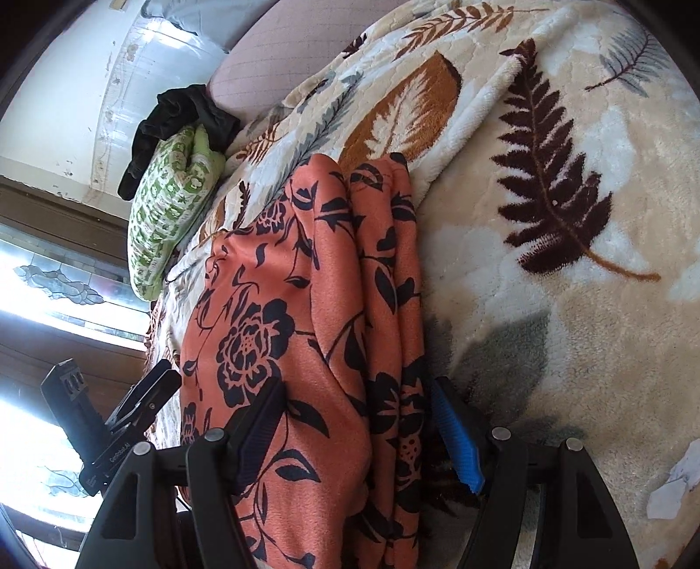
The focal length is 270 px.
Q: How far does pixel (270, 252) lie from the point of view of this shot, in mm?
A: Pixel (270, 252) sits about 173 millimeters away.
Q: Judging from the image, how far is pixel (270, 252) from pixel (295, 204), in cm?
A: Around 4 centimeters, point to point.
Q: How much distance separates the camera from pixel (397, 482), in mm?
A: Pixel (397, 482) sits about 99 millimeters away.
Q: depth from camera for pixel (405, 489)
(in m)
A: 0.10 meters, roughly.
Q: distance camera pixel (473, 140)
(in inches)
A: Looks like 5 inches.
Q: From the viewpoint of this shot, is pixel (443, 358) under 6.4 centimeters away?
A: No.
